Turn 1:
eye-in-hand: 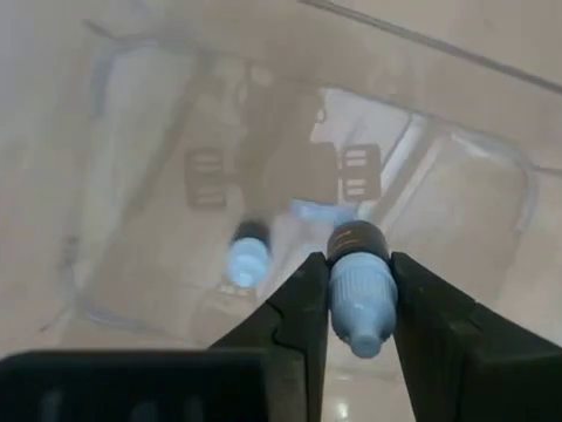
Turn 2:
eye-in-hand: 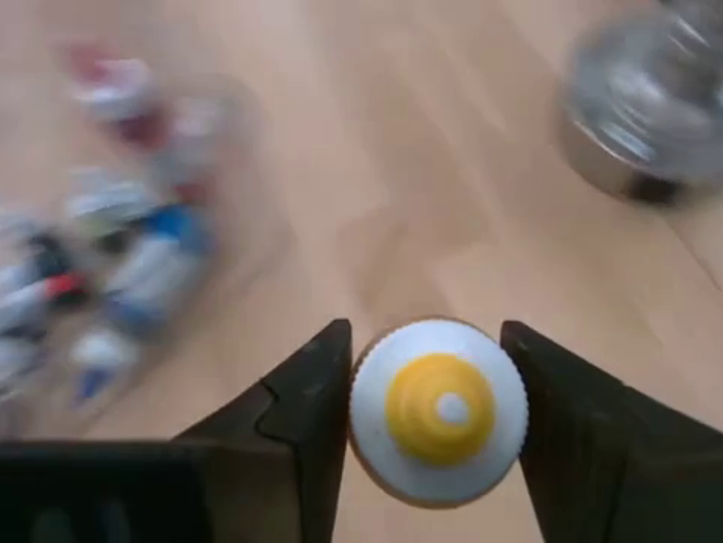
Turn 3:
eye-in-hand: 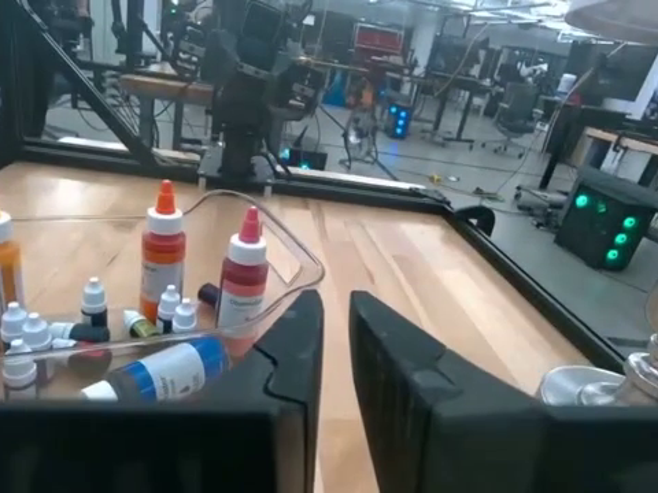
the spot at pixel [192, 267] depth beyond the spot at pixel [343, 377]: 107 mm.
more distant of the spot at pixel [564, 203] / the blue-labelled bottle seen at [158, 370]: The spot at pixel [564, 203].
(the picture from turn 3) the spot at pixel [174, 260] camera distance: 341 mm.
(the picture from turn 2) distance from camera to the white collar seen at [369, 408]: 76 mm.
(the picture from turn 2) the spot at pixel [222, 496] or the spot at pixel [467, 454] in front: The spot at pixel [222, 496].
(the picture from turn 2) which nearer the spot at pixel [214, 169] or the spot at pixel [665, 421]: The spot at pixel [665, 421].
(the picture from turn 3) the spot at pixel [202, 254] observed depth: 501 mm.
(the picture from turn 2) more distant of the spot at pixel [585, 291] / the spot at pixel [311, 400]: The spot at pixel [585, 291].
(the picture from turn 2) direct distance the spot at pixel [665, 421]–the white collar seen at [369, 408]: 42 mm.
